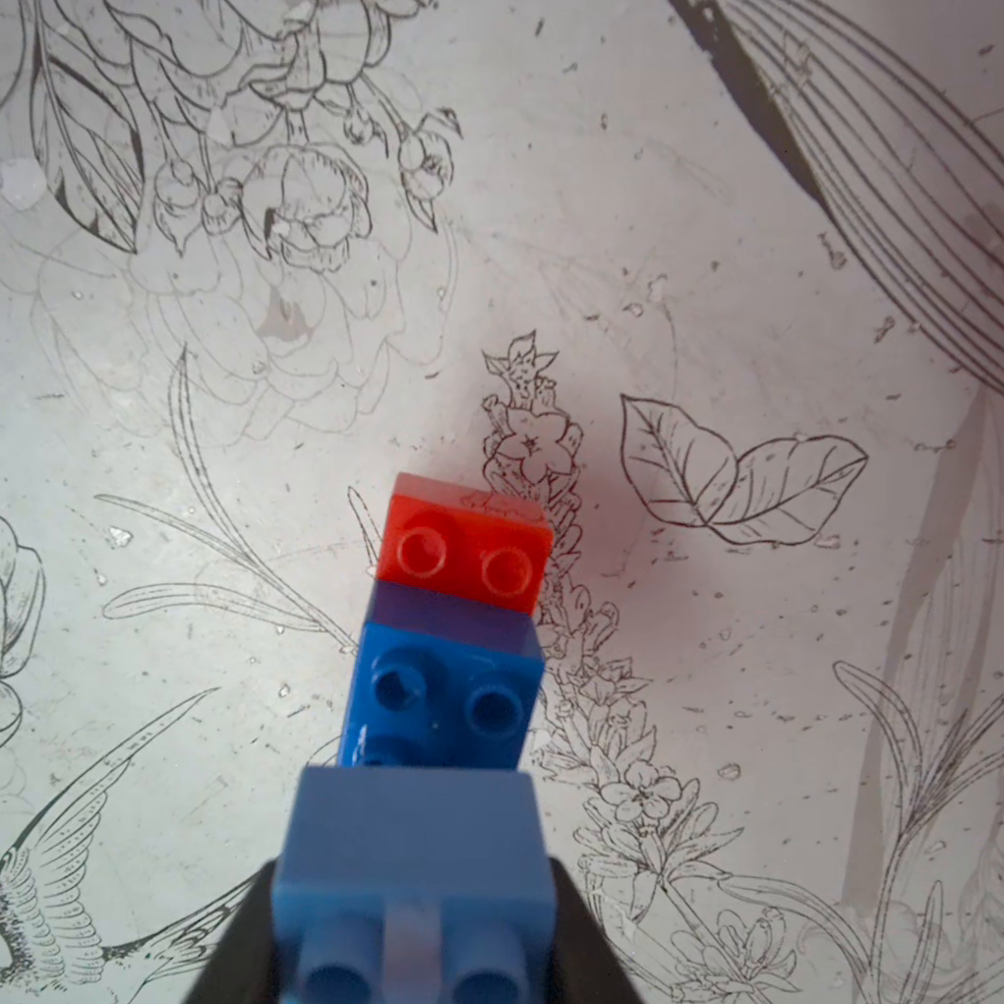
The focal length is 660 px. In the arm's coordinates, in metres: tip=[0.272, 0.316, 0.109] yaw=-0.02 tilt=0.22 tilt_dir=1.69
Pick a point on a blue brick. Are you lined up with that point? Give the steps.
Blue brick: at (448, 667)
Where the gripper would land: (414, 901)
Gap right in the picture ≈ 0.006 m
Gap up in the picture ≈ 0.023 m
Picture right, in the arm's axes = (cos(yaw), sin(yaw)) = (cos(-0.02), sin(-0.02)) = (1.000, -0.020)
Picture up, in the arm's axes = (-sin(yaw), cos(yaw)) = (0.020, 1.000)
Move = gap right × picture right + gap up × picture up = 0.006 × (1.000, -0.020) + 0.023 × (0.020, 1.000) = (0.006, 0.023) m
Goal = tip + move = (0.272, 0.316) + (0.006, 0.023) = (0.278, 0.339) m
Distance to move = √(0.006² + 0.023²) = 0.024 m
Lined up (within 0.02 m)? 0.024 ≥ 0.02, so no
